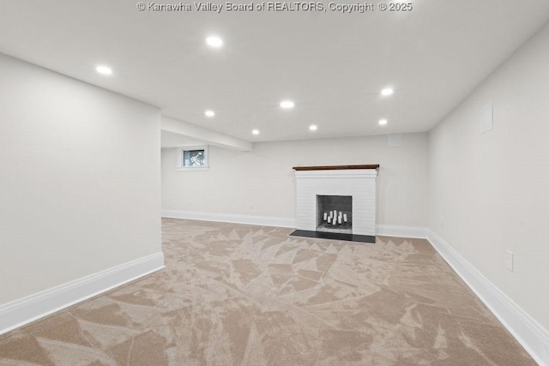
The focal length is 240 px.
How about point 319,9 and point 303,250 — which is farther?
point 303,250

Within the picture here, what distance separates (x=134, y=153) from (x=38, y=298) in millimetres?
1655

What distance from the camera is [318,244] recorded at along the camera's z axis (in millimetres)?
4480

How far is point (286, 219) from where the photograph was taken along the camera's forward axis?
6082mm

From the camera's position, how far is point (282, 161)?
6.12m

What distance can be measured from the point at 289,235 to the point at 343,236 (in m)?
1.15

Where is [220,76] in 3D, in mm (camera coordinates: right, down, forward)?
(-529, -1033, 2314)

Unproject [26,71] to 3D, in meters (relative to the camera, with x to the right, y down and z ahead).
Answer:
(-2.10, -0.94, 2.02)

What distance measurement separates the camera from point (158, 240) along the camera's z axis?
10.7 feet

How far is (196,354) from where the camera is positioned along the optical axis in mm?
1642

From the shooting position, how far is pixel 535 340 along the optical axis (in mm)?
1618

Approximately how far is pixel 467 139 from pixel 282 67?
2.36m

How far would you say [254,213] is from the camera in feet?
21.1

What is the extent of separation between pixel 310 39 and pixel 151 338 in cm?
249

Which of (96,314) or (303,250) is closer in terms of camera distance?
(96,314)

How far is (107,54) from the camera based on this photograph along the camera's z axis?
1.88 metres

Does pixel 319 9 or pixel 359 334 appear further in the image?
pixel 359 334

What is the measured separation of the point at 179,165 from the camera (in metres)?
7.35

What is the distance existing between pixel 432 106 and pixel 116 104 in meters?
3.99

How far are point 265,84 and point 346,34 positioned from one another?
1.07 metres

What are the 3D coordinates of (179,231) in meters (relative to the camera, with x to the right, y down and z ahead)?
(-2.21, 1.12, 5.55)

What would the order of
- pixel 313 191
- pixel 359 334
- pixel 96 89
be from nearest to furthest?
pixel 359 334 < pixel 96 89 < pixel 313 191

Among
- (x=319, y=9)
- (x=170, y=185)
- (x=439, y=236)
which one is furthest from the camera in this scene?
(x=170, y=185)
